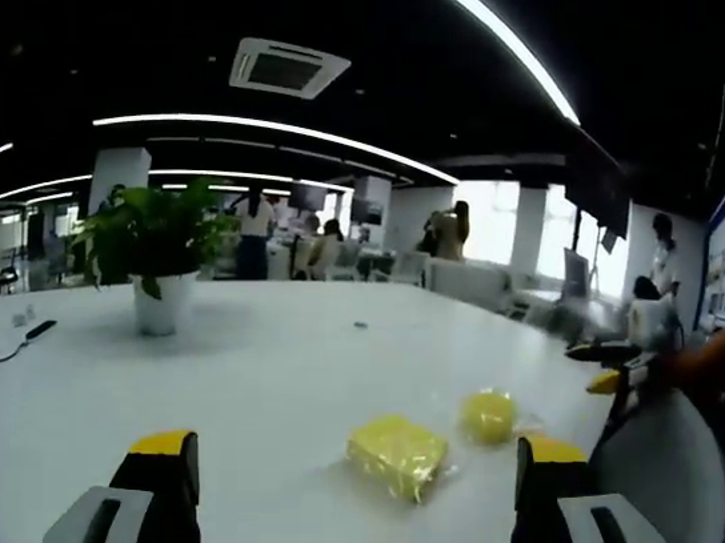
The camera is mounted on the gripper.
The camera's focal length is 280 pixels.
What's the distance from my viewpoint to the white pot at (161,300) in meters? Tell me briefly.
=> 0.43m, roughly.
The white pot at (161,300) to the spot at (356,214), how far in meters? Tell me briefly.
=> About 3.56m, straight-line.
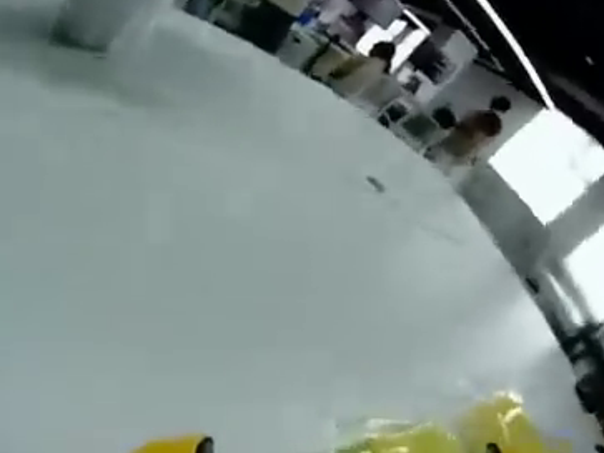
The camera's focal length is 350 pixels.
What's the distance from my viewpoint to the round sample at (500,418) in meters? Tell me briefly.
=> 0.21m, roughly.
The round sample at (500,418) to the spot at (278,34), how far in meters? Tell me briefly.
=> About 2.77m, straight-line.
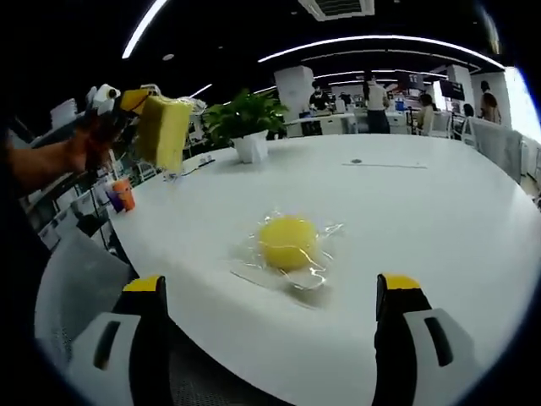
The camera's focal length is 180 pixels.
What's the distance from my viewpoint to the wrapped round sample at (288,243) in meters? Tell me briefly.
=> 0.21m, roughly.
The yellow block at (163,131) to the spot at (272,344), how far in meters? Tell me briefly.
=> About 0.26m, straight-line.
